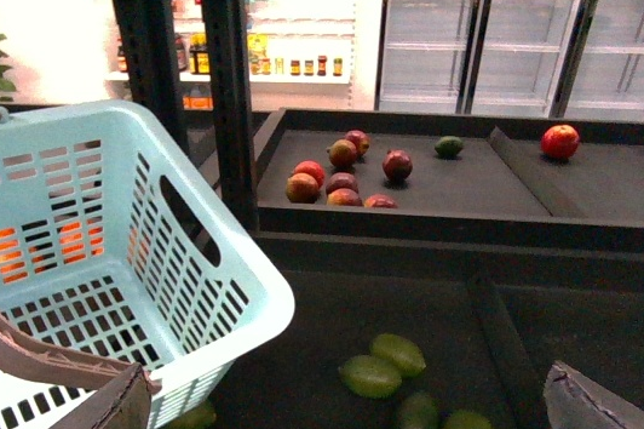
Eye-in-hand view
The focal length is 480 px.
What side-to-side motion aligns the claw with the basket at (153,213) (centimeters)?
Left 14.9 cm.

What's the remaining forward stroke to the basket at (153,213) (centimeters)?
About 35.5 cm.

